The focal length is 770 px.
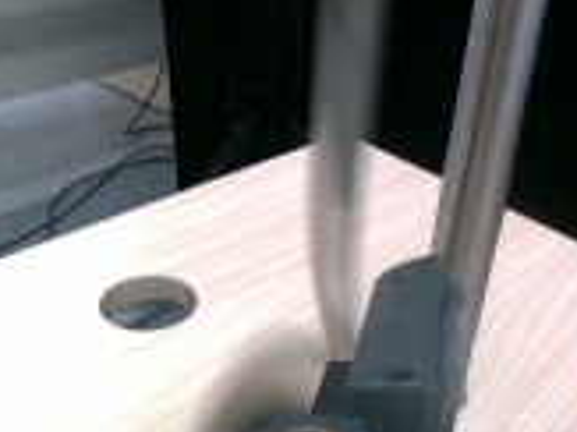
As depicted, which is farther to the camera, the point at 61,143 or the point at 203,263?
the point at 61,143

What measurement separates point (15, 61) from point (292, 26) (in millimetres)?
559

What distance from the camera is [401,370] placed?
7.6 centimetres

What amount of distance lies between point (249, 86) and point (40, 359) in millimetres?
1099

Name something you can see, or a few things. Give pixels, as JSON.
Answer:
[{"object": "hanging utensil", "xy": [345, 79]}, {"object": "stand pole", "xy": [504, 61]}]

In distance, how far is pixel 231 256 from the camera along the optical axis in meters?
0.471

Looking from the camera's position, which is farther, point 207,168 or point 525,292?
point 207,168

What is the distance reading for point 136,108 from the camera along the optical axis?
7.385 feet

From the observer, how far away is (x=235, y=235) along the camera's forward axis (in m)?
0.491

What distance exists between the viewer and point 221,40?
1.394 m

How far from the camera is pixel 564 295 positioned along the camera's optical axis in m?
0.452

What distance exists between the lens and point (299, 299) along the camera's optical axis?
43.7 cm

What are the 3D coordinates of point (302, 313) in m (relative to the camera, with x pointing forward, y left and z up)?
(0.426, -0.009, -0.054)

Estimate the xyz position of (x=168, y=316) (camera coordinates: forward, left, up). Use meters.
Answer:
(0.422, 0.061, -0.054)

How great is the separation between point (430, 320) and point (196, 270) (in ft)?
1.241

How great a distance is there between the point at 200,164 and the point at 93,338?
3.703ft

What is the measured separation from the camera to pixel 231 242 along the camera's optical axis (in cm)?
48.4

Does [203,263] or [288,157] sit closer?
[203,263]
